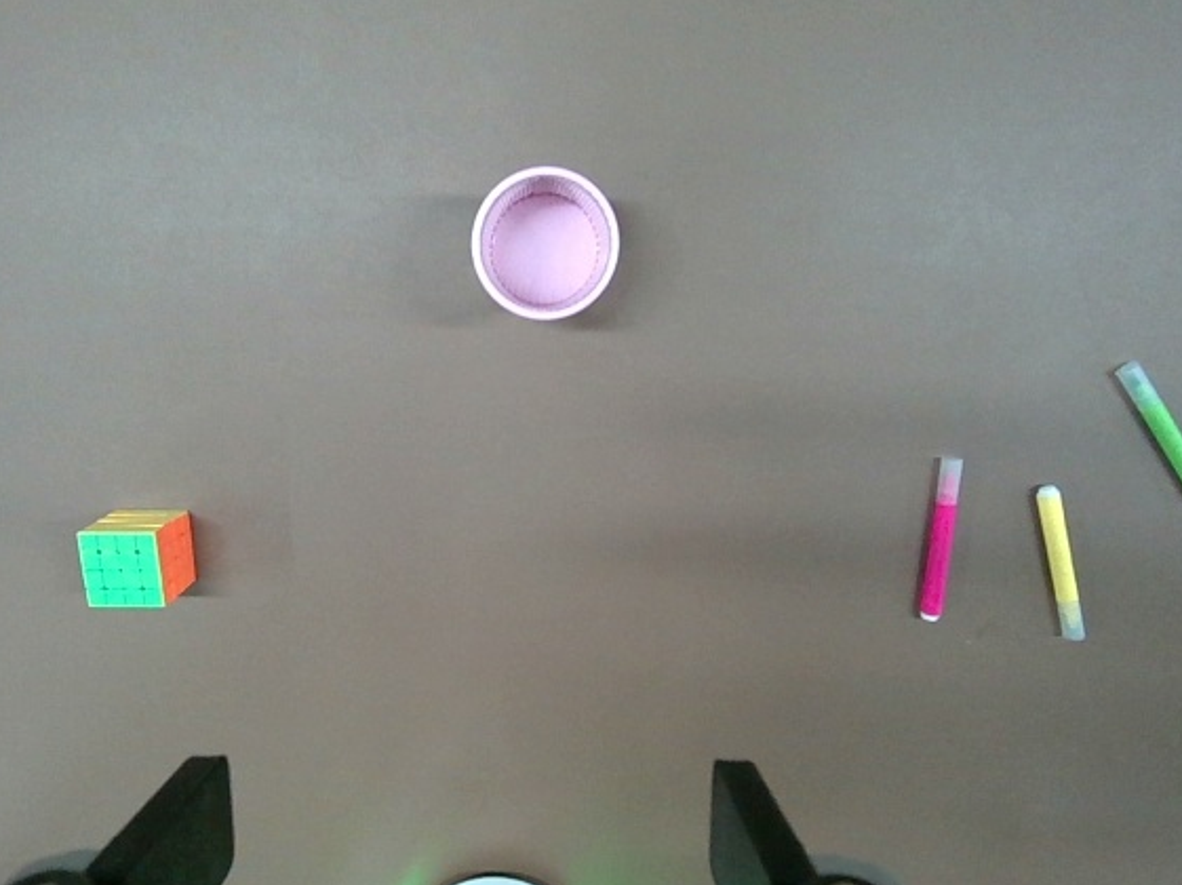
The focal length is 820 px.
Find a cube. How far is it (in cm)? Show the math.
Position in the image: (140, 565)
Endpoints: (136, 510), (136, 607)
Span in the image = 607 - 510 = 97 px
Actual span ≈ 7.4 cm
Distance = focal length · actual span / span in the image = 820 · 7.4 / 97 = 62.6 cm
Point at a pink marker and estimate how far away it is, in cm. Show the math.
Position in the image: (949, 466)
Endpoints: (930, 621), (950, 458)
Span in the image = √((950 - 930)² + (621 - 458)²) = 164 px
Actual span ≈ 13.1 cm
Distance = focal length · actual span / span in the image = 820 · 13.1 / 164 = 65.5 cm
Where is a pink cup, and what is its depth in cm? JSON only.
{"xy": [546, 230], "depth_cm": 57.3}
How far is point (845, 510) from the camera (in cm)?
63.5
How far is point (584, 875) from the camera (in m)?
0.73
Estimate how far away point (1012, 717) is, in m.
0.68
